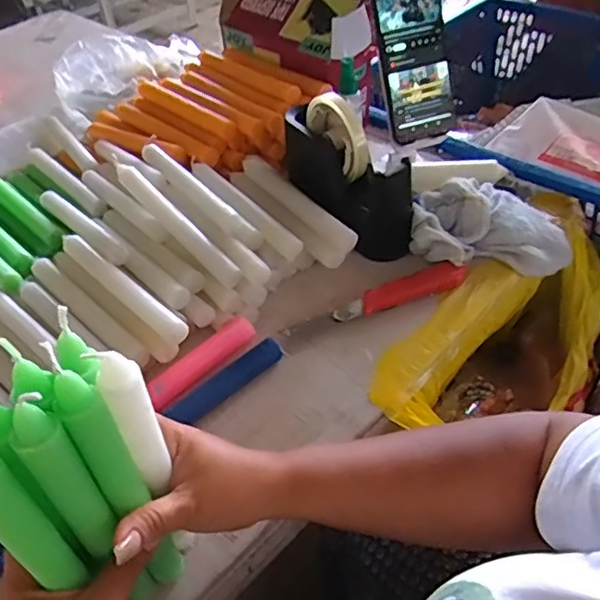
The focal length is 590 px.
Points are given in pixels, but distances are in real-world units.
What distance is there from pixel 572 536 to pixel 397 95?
48.6 centimetres

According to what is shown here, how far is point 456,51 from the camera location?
113.5 cm

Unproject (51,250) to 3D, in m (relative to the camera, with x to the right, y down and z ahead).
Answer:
(-0.271, -0.054, 0.640)

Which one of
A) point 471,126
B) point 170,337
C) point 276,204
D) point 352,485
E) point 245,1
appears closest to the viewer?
point 352,485

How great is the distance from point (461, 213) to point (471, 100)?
2.301 ft

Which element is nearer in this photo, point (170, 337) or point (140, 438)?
point (140, 438)

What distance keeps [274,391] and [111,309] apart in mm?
173

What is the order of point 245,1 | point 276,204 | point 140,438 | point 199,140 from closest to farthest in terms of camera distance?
1. point 140,438
2. point 276,204
3. point 199,140
4. point 245,1

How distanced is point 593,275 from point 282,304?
352 mm

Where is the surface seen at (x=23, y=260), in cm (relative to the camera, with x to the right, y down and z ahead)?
(-29.1, -4.1, 61.6)

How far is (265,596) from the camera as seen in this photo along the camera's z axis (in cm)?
85.2

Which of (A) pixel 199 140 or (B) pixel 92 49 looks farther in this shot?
(B) pixel 92 49

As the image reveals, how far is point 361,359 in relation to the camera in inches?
20.90

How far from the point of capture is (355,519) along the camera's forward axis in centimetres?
37.8

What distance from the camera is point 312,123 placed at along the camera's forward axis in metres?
0.630

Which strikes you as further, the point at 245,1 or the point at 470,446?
the point at 245,1

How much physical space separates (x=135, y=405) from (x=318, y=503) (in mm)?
140

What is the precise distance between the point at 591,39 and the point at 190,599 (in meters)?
0.953

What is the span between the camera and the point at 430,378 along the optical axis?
52.3cm

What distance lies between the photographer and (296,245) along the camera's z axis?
0.571 metres

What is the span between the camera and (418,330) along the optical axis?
536 mm

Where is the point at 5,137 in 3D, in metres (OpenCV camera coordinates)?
(-0.434, -0.239, 0.868)

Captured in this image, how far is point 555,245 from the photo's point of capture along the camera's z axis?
0.603 m
